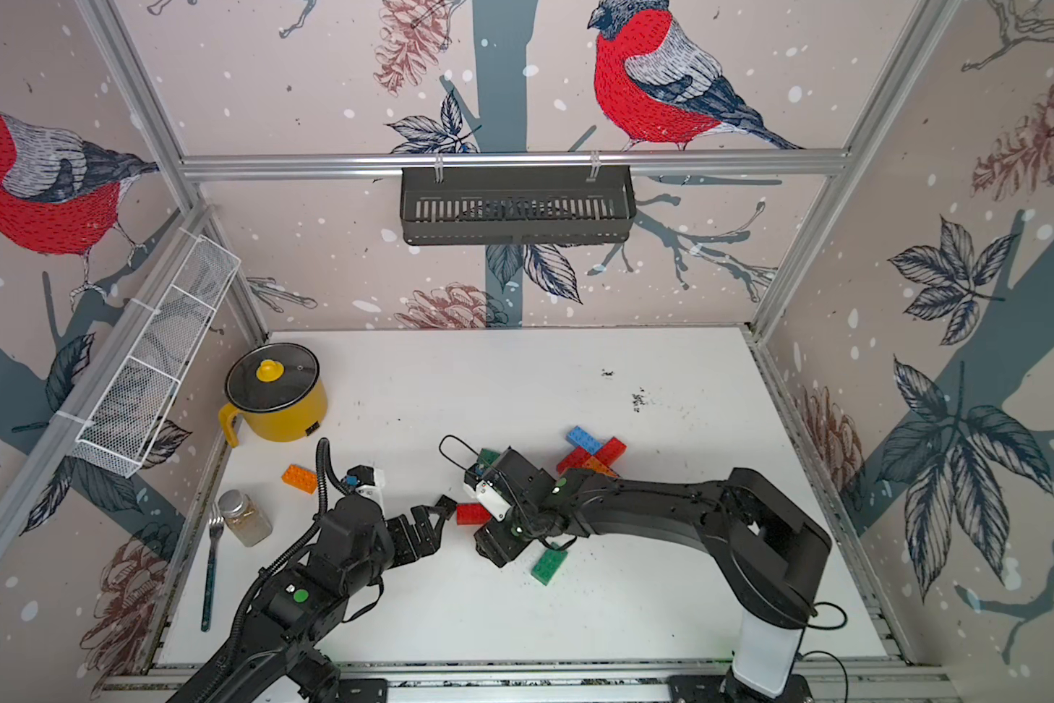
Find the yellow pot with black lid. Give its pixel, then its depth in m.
(277, 391), 0.981 m
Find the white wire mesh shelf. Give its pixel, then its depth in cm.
(162, 341), 90.2 cm
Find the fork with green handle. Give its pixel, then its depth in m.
(216, 526), 0.921 m
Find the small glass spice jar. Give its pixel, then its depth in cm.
(240, 511), 83.7 cm
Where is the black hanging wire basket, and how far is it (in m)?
(481, 205), 1.078 m
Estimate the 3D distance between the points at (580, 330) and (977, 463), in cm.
73.8
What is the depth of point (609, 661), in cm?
81.3
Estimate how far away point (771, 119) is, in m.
0.898
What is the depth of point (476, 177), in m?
0.940
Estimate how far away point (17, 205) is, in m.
0.654
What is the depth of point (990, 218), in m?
0.660
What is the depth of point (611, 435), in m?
1.018
